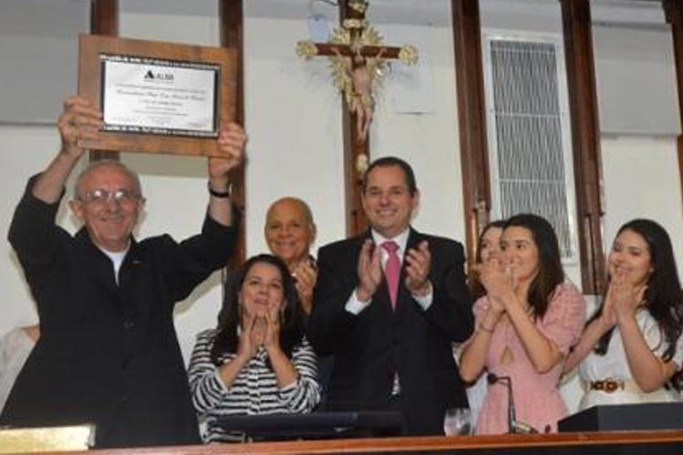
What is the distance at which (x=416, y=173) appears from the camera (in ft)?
17.7

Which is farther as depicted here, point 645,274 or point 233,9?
point 233,9

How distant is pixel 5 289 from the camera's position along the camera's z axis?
193 inches

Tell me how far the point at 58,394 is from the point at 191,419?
1.16 ft

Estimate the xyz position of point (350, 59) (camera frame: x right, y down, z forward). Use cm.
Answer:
(4, -74, 505)

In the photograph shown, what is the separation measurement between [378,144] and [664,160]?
1475 mm

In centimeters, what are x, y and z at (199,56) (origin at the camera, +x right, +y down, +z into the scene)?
(-38, -45, 302)

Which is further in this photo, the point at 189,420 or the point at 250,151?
the point at 250,151

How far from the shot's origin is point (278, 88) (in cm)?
531

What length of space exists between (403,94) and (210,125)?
2.55 m

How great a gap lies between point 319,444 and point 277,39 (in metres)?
3.51

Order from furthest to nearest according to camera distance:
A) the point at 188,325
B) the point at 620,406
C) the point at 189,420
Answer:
the point at 188,325 → the point at 189,420 → the point at 620,406

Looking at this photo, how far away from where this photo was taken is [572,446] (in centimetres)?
220

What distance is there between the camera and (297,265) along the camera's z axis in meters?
3.93

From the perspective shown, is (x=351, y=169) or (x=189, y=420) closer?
(x=189, y=420)

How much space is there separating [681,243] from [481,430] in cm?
260

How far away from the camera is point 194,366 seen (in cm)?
342

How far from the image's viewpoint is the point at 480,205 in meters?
5.33

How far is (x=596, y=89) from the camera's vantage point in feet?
18.5

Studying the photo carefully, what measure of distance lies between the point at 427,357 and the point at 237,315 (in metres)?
0.59

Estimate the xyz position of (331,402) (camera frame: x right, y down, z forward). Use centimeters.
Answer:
(-3, 52, 340)

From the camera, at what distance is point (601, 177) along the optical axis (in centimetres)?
552

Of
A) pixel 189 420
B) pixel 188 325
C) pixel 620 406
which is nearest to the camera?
pixel 620 406
